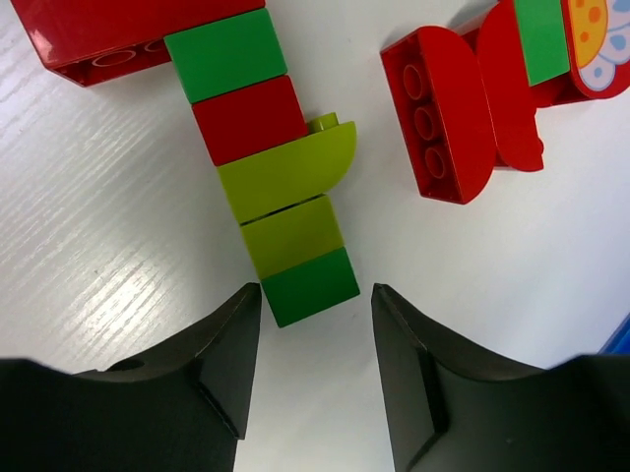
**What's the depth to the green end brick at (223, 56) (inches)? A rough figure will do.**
5 in.

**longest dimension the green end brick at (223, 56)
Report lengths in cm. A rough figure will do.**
3 cm.

